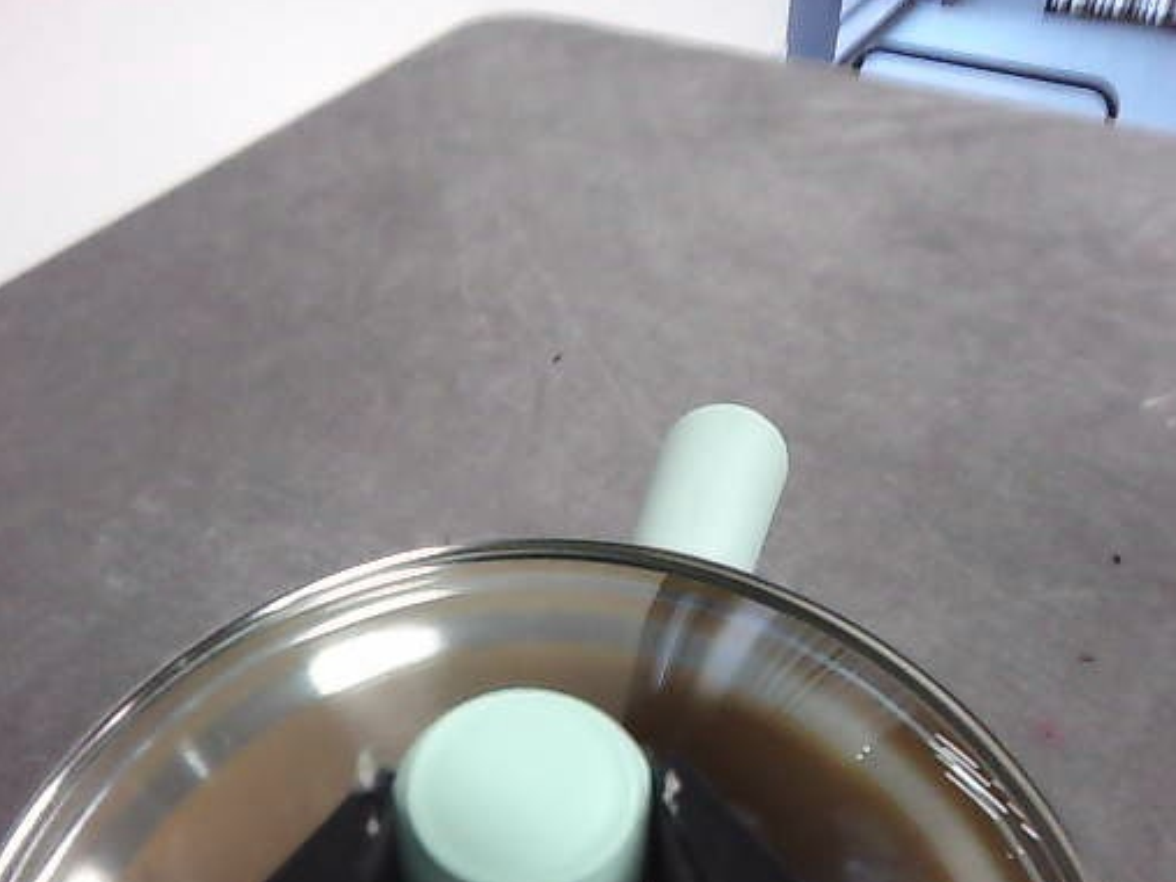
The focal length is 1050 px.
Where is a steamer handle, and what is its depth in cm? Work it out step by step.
Location: (715, 481)
Opposite edges: (658, 464), (779, 504)
Size in the image = sqrt((779 - 658)^2 + (504 - 464)^2) = 127 px
Physical size ≈ 3.1 cm
Distance = focal length * physical size / size in the image = 1050 * 3.1 / 127 = 25.6 cm
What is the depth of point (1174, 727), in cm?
33.5
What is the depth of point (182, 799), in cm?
17.4
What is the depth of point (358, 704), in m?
0.188
